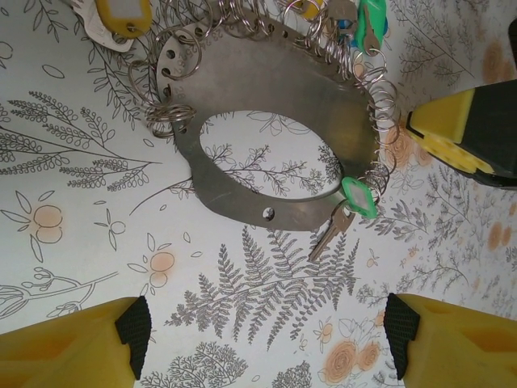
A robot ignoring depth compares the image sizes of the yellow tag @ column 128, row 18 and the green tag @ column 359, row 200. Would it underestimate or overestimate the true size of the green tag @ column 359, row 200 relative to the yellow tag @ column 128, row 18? Underestimate.
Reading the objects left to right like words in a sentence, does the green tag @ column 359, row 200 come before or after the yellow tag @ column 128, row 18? After.
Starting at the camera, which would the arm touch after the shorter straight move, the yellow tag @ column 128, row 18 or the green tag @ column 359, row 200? The yellow tag.
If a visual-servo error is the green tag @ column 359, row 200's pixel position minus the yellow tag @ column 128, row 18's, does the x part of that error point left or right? Right.
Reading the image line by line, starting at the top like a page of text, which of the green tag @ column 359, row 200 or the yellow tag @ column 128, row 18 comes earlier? The yellow tag.
